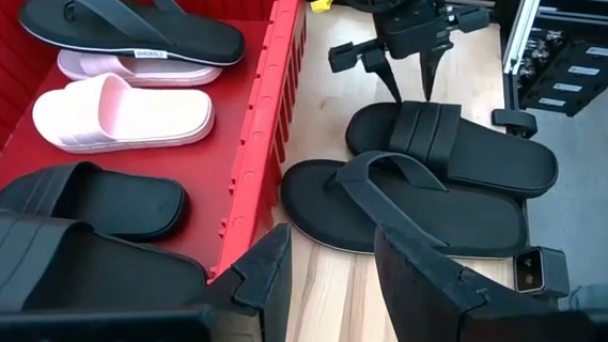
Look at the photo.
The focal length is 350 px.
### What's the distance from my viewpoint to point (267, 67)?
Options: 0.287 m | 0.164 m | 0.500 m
0.287 m

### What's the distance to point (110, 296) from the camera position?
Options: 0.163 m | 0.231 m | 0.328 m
0.328 m

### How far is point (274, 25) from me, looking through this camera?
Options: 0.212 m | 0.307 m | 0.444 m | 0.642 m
0.307 m

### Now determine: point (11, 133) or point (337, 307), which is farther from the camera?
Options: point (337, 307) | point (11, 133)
point (11, 133)

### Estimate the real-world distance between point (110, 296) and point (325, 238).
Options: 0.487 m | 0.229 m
0.229 m

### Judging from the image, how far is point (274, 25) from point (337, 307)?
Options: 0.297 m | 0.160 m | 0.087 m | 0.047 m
0.297 m

